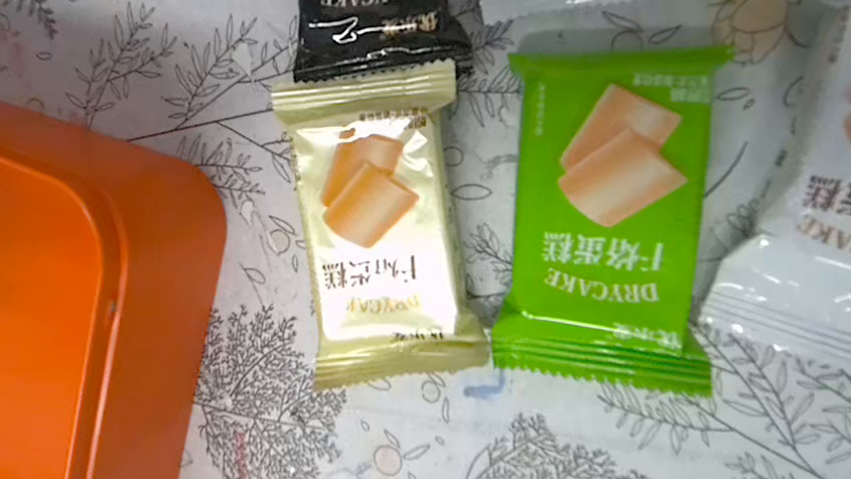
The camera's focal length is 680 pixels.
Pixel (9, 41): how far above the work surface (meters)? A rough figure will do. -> It's 0.00 m up.
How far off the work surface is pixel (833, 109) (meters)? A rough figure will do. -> Its height is 0.02 m.
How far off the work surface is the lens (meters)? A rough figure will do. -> It's 0.20 m up.
